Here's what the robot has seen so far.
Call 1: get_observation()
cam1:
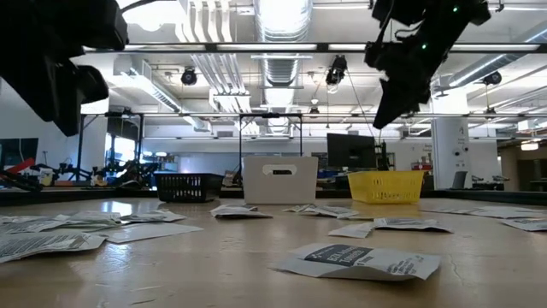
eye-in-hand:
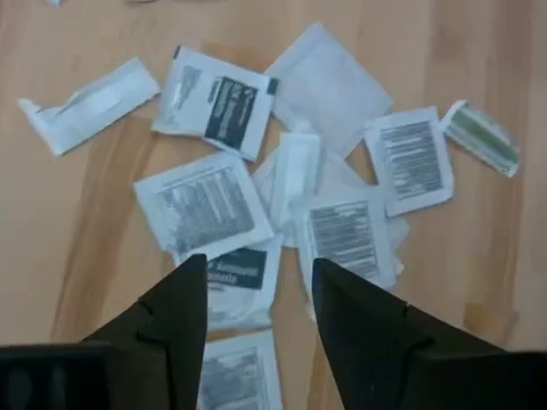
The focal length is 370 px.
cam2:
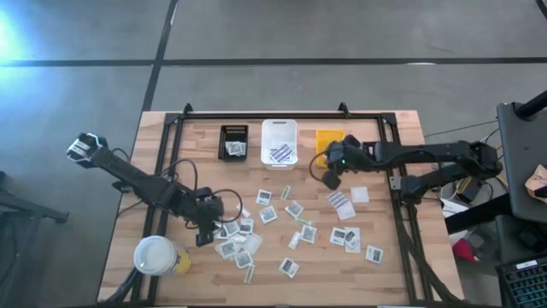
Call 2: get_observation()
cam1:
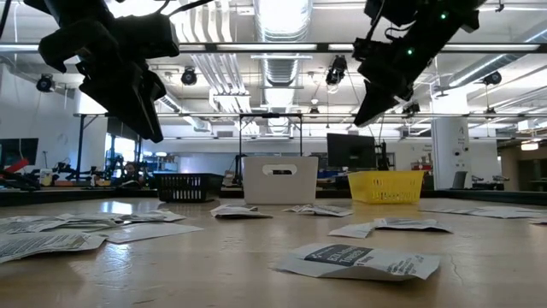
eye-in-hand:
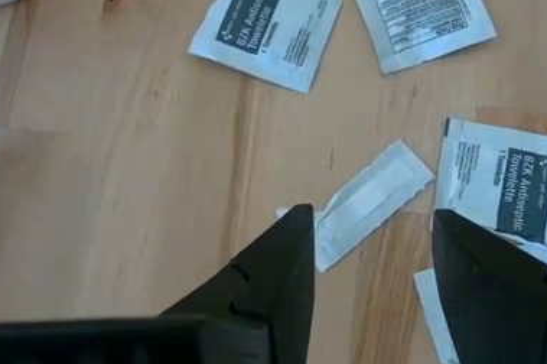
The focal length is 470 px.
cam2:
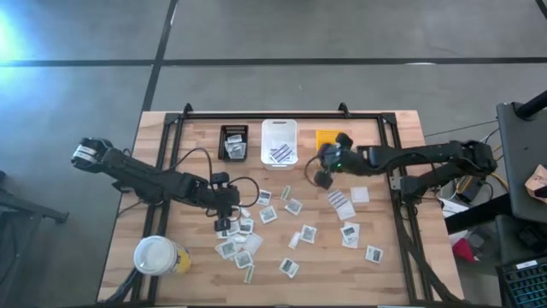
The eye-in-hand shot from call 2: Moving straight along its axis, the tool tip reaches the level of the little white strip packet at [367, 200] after 78 mm.
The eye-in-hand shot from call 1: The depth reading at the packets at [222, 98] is 192 mm.
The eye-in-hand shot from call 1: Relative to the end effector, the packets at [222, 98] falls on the left.
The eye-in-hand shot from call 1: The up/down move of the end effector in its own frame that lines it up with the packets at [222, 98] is 43 mm up.
